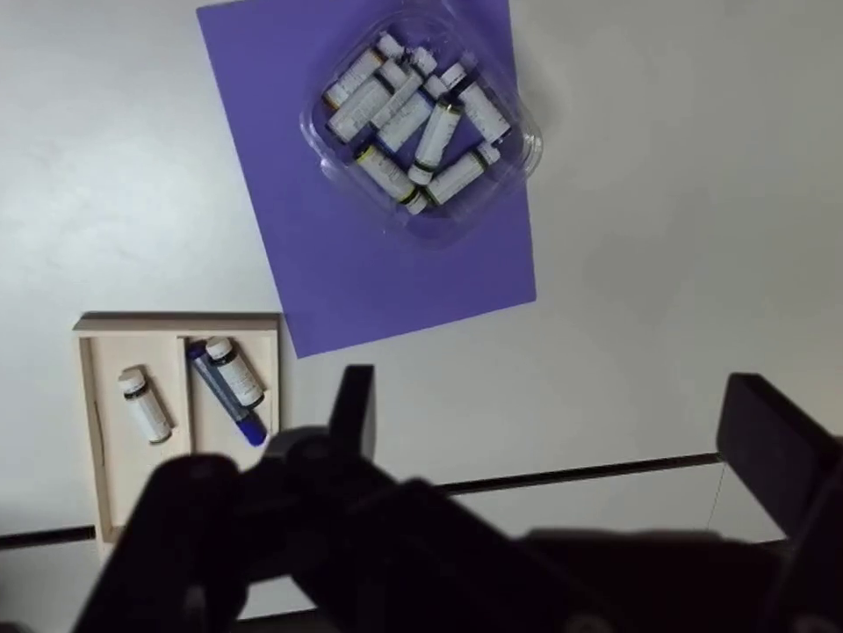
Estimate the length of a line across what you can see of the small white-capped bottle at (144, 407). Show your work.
True size ≈ 8.0 cm
Edge pixels: (125, 369), (161, 441)
Size in pixels = √((161 − 125)² + (441 − 369)²) = 80 px
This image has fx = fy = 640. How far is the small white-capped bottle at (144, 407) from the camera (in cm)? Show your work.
Depth = focal length × true size ÷ size in pixels = 640 × 8.0 ÷ 80 = 64.0 cm
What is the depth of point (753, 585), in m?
0.09
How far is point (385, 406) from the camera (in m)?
0.71
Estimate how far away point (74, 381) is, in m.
0.62
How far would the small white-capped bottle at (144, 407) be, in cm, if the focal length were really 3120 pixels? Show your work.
Depth = focal length × true size ÷ size in pixels = 3120 × 8.0 ÷ 80 = 312.0 cm
